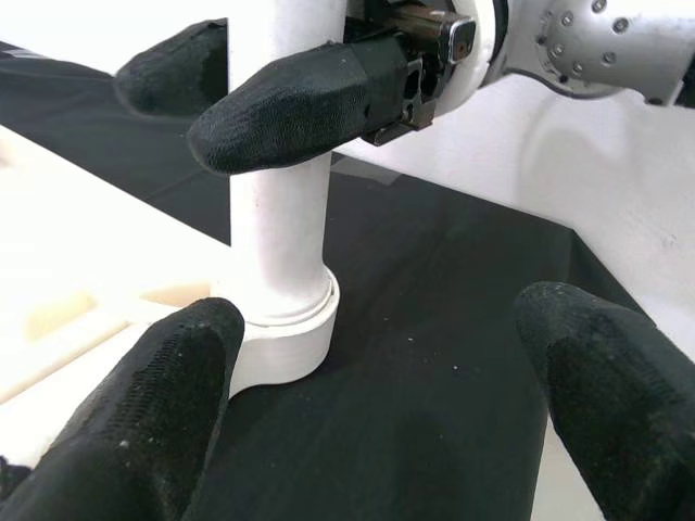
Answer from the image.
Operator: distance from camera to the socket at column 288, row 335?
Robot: approximately 23.2 cm
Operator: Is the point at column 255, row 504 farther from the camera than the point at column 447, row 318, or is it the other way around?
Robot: the point at column 447, row 318
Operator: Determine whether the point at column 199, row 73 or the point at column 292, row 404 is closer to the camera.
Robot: the point at column 199, row 73
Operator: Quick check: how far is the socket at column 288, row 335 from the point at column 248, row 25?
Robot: approximately 14.8 cm
